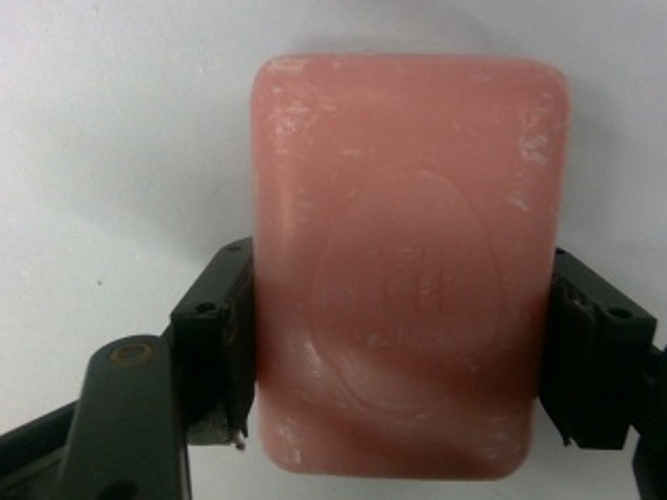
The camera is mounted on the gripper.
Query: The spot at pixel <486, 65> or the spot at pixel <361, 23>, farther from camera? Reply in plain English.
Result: That's the spot at pixel <361, 23>.
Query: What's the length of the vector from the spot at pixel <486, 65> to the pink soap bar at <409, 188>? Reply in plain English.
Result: Around 20 millimetres.
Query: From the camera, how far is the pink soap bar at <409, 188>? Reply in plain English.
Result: I'd estimate 64 millimetres.
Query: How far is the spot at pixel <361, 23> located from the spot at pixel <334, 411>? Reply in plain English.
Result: Around 77 millimetres, point to point.
